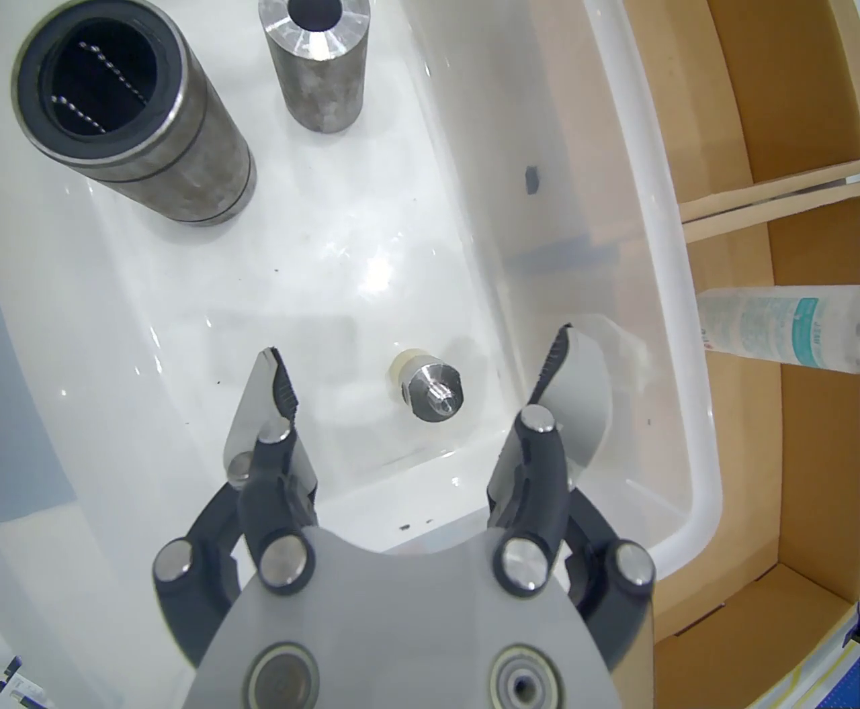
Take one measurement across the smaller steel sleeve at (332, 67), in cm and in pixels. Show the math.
Actual span ≈ 3.4 cm
Edges: (274, 67), (365, 67)
Span in the image = 365 − 274 = 91 px
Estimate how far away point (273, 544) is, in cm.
5.8
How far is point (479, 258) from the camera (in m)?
0.173
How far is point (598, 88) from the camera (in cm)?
8.0
